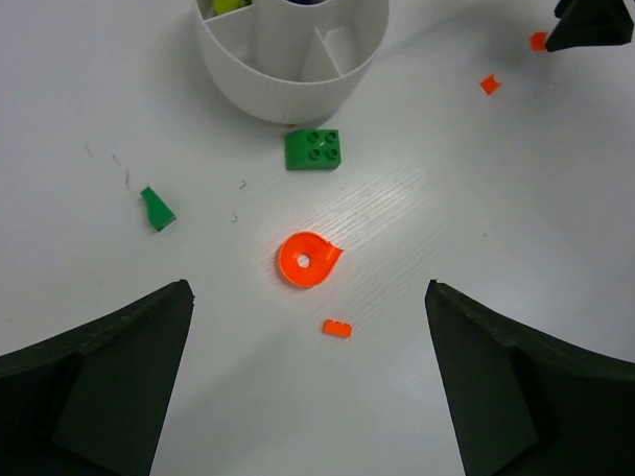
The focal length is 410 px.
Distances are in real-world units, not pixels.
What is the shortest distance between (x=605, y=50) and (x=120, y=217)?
561 mm

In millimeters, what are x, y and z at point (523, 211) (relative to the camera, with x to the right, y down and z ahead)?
(214, -28, 419)

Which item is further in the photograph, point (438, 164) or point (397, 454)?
point (438, 164)

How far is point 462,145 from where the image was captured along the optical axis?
16.43 inches

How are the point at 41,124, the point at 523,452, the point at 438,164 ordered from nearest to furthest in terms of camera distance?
the point at 523,452 < the point at 41,124 < the point at 438,164

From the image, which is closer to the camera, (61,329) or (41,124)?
(61,329)

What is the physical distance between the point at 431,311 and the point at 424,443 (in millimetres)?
277

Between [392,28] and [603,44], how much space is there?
208 millimetres

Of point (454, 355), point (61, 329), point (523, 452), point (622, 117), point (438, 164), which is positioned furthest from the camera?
point (622, 117)

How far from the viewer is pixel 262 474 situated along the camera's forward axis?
1.094 ft

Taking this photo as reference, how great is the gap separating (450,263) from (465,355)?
29.9 centimetres

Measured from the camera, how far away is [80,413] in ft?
0.276

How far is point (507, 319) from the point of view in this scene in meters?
0.103

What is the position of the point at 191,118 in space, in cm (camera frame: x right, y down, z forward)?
(-11.3, -10.7, 36.8)

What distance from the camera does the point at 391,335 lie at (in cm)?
37.2

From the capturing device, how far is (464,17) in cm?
44.3

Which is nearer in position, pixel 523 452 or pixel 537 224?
pixel 523 452

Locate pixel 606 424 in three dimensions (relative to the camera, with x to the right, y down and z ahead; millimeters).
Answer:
(40, 26, 55)

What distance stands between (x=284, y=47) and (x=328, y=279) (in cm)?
19.6

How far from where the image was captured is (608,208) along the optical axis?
44.1 centimetres

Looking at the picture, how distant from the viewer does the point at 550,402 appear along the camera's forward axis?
6.8 cm

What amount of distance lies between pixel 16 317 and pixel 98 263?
0.071m

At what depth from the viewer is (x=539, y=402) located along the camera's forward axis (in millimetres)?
72
